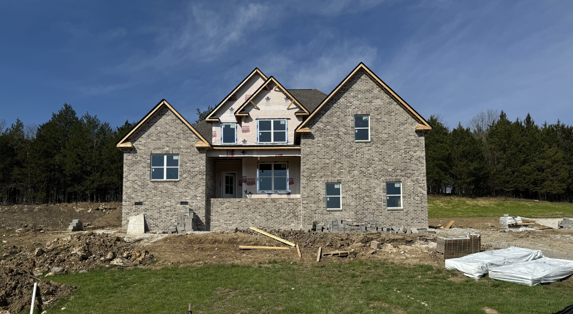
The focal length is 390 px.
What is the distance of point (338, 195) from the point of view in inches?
840

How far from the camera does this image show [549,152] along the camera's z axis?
52094 mm

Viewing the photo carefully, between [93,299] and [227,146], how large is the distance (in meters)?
13.8

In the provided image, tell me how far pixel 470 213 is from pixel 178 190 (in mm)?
31098

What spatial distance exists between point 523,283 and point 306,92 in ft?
65.8

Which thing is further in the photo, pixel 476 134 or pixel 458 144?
pixel 476 134

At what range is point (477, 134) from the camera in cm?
6750

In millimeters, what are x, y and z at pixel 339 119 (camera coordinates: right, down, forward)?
(3024, -2111, 21938)

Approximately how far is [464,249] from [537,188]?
46.7 metres

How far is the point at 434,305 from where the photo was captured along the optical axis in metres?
9.86

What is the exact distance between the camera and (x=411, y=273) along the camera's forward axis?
13.1 m

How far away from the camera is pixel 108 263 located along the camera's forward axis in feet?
48.5

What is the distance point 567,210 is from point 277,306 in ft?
144

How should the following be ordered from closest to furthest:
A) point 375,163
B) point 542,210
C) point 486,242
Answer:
point 486,242 < point 375,163 < point 542,210

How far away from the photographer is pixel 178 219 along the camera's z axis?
2112 centimetres

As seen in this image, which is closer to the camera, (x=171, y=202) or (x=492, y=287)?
(x=492, y=287)

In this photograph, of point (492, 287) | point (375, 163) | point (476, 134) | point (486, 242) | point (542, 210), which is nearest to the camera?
point (492, 287)

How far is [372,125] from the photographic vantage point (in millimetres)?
21844

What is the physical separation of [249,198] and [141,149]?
6.80 metres

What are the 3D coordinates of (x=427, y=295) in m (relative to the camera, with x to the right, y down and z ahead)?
(3.88, 3.80, 10.63)

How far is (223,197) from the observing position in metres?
25.6

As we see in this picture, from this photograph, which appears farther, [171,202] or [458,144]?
[458,144]

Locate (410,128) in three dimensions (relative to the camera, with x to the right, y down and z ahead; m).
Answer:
(6.99, -1.62, 21.78)
